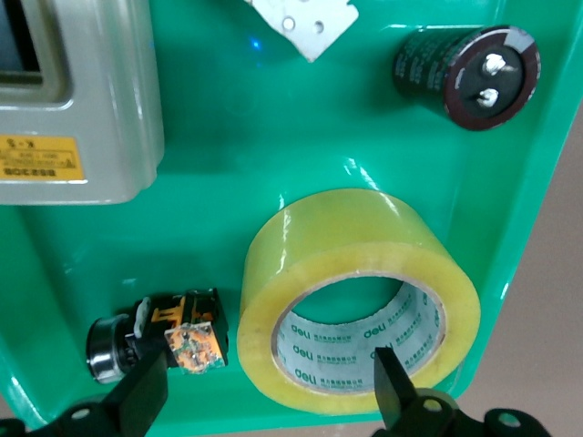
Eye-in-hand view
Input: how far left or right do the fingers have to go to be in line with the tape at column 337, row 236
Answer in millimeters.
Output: right 28mm
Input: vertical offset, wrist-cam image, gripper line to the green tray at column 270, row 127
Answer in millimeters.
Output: up 104mm
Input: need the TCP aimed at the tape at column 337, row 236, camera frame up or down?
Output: up
